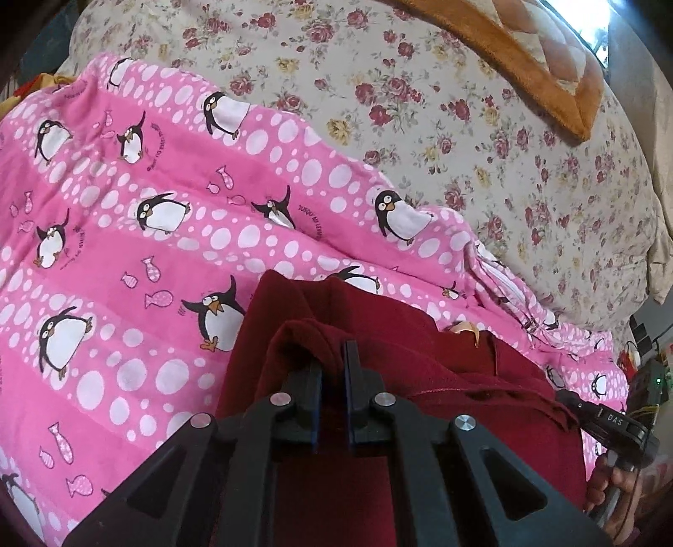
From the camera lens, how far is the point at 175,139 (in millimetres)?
188

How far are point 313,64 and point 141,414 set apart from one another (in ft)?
1.09

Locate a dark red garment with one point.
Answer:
(470, 378)

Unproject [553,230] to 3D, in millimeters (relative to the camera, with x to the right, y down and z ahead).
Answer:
(323, -78, 281)

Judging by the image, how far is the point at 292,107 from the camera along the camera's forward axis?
212 millimetres

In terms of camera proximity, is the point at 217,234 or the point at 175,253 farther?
the point at 217,234

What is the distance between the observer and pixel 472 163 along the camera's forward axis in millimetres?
243

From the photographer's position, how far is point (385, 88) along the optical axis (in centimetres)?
21.1

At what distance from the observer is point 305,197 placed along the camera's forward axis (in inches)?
8.65

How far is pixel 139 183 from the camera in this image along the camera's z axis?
0.607 ft

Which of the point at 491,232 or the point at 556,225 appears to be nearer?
the point at 491,232

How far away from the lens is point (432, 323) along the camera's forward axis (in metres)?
0.22

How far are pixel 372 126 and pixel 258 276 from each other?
180mm

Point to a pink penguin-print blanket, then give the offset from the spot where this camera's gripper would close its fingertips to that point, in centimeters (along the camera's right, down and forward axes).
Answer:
[126,236], offset (-17.4, -7.3, 2.9)

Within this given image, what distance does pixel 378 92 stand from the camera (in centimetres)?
21.3

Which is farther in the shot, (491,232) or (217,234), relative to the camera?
(491,232)

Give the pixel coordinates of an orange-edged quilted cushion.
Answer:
[543, 54]

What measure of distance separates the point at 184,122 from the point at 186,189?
2.72 inches

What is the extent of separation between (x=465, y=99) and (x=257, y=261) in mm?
286

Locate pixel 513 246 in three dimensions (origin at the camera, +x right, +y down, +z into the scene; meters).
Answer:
(0.215, -0.044, 0.262)
